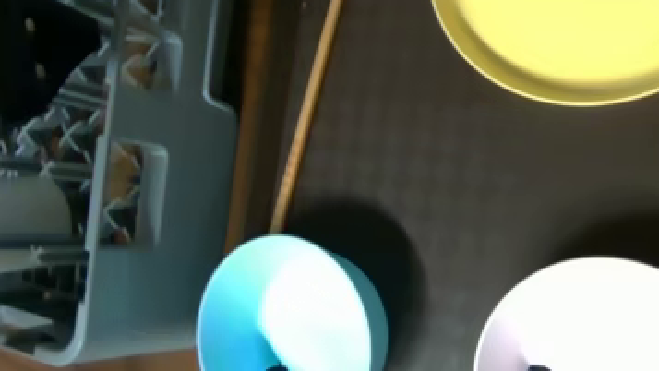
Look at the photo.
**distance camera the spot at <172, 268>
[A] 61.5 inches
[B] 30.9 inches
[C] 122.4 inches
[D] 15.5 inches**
[D] 15.5 inches

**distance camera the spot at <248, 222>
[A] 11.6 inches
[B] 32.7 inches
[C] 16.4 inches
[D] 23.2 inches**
[C] 16.4 inches

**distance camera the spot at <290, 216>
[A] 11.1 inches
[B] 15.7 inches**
[B] 15.7 inches

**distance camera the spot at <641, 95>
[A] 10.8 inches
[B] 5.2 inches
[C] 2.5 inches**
[A] 10.8 inches

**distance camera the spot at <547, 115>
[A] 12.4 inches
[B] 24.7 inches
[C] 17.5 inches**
[A] 12.4 inches

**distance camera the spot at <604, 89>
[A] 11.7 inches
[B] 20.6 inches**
[A] 11.7 inches

